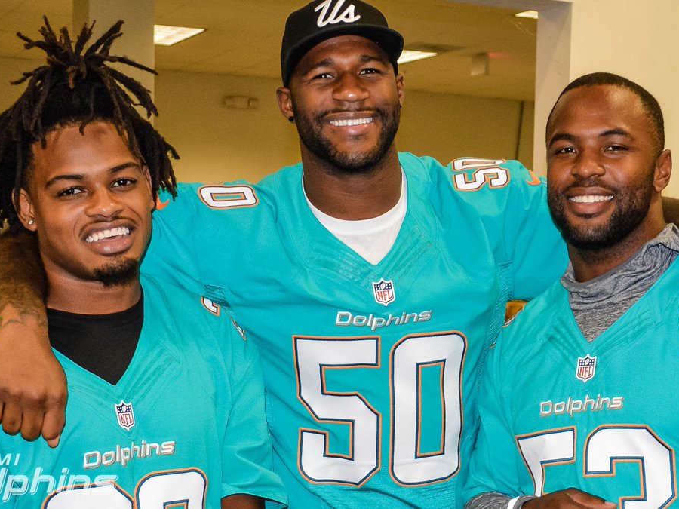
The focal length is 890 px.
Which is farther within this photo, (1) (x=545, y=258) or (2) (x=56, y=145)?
(1) (x=545, y=258)

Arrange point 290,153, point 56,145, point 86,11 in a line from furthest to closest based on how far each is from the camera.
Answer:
point 290,153
point 86,11
point 56,145

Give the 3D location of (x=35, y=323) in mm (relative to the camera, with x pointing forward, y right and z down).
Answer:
(1482, -503, 114)

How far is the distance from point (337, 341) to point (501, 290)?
0.40 metres

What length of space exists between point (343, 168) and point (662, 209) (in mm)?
660

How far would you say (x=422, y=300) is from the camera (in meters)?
1.88

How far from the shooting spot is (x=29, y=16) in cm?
685

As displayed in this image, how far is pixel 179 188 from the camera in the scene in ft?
6.80

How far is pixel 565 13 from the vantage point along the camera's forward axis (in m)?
3.63

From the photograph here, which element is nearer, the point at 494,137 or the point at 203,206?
the point at 203,206

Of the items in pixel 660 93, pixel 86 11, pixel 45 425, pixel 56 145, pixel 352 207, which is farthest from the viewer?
pixel 86 11

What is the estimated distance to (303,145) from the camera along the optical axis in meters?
1.99

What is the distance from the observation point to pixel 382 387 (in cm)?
187

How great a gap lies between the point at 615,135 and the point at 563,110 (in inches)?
4.8

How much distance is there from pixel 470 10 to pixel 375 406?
5033 millimetres

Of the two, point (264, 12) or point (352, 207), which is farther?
point (264, 12)

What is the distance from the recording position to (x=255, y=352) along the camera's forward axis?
1795mm

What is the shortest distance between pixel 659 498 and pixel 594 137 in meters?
0.65

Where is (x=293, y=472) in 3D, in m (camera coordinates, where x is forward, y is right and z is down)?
(1.90, -0.10, 0.47)

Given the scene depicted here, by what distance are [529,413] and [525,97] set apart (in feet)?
33.3

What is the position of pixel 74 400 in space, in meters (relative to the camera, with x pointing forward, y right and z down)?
(1.55, -0.46, 0.25)

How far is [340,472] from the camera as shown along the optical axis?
6.17 ft

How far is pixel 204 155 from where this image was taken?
987 cm
